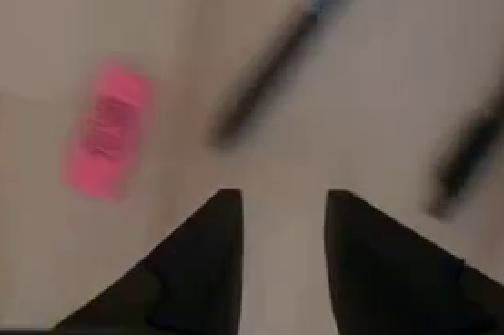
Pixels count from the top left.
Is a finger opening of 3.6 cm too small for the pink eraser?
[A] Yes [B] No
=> [B]
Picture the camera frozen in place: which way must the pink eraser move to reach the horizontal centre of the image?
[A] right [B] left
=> [A]
